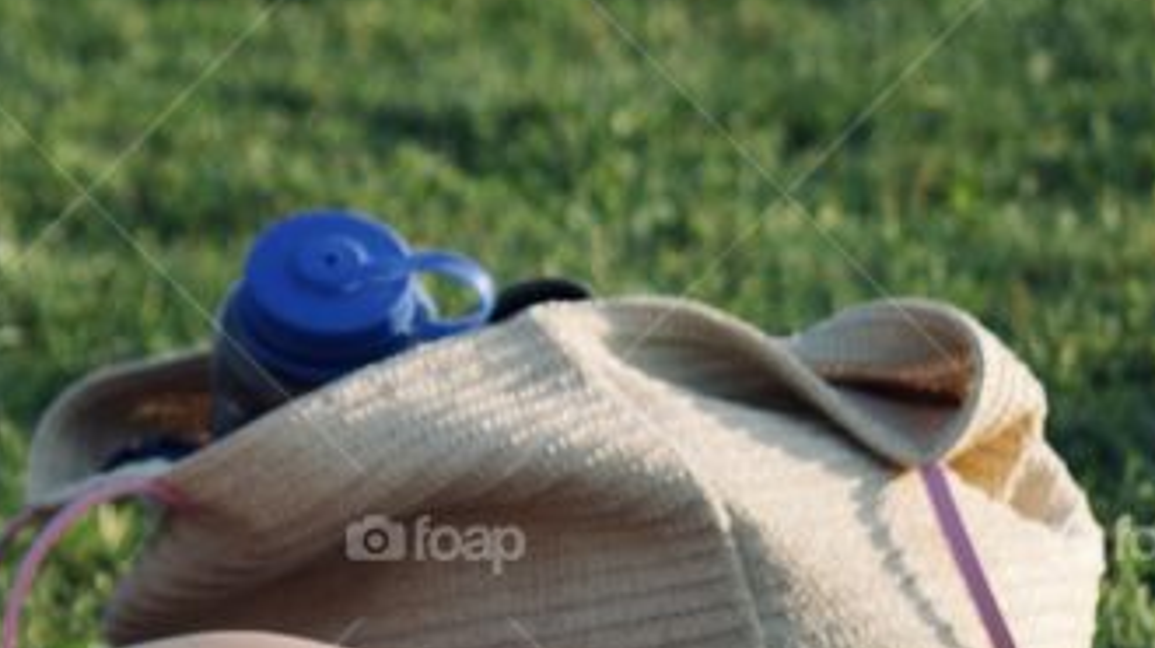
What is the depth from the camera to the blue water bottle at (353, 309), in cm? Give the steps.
Opposite edges: (211, 393), (491, 276)
Physical size parallel to the image plane ≈ 29.0 cm
Size in the image = √((491 − 211)² + (393 − 276)²) = 303 px
Focal length ≈ 3790 px
Depth = focal length × physical size ÷ size in the image = 3790 × 29.0 ÷ 303 = 362.7 cm
